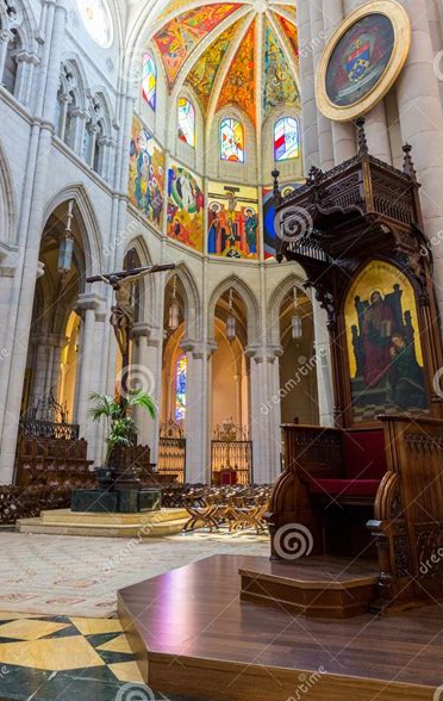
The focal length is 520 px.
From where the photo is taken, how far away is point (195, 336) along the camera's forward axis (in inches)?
843

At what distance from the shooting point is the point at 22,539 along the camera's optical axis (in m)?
7.69

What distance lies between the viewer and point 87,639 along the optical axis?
292 centimetres

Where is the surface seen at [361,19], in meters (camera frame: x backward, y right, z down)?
(-5.75, 1.59, -3.76)

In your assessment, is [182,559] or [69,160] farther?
[69,160]

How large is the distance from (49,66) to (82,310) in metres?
6.70

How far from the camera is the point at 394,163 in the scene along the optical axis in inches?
213

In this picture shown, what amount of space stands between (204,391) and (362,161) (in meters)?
16.7

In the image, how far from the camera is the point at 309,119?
702 cm

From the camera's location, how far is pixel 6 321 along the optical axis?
11689mm

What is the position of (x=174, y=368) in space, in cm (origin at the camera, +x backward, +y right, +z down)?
(-2951, -264, 99)

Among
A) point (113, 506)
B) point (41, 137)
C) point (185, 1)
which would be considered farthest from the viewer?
point (185, 1)

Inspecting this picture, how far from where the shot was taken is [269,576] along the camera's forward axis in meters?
3.37

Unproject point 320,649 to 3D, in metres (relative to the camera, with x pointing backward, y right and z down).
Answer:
(-2.46, 0.45, 1.33)

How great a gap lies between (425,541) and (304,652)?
1.56m

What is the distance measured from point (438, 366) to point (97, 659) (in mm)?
3299

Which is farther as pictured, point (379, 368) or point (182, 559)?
point (182, 559)

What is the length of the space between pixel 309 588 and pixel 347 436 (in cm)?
209

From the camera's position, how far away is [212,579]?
4137mm

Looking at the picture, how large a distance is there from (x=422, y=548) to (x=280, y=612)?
3.49 ft

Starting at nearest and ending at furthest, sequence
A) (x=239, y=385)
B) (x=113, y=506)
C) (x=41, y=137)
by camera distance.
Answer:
(x=113, y=506), (x=41, y=137), (x=239, y=385)

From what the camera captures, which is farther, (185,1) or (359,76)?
(185,1)

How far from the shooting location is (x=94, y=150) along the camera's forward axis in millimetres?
16351
